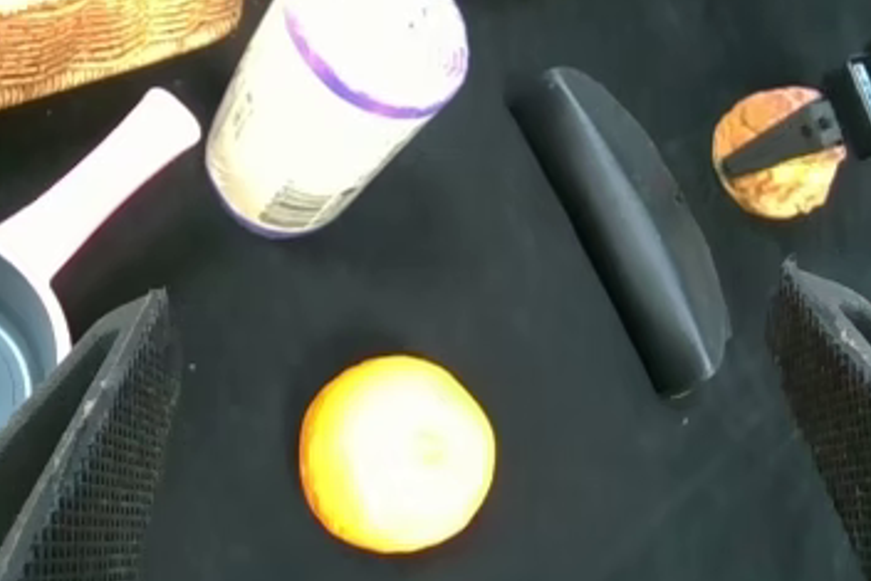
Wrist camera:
Q1. Check whether the width of the round orange located at (402, 458) is under 6 cm.
A1. no

